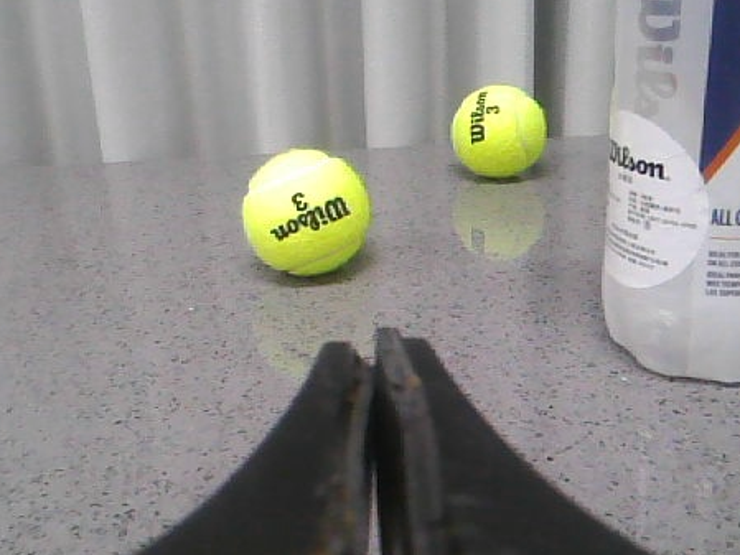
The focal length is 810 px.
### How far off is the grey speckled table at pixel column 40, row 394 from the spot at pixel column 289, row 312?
About 11.7cm

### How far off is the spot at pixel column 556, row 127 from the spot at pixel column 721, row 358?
About 44.2cm

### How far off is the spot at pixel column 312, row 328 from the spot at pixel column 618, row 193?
About 15.2cm

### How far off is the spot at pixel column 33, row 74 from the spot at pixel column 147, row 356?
About 43.9cm

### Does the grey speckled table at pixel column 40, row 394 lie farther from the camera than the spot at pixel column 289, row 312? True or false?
False

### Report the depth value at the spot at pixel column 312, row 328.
About 38.3cm

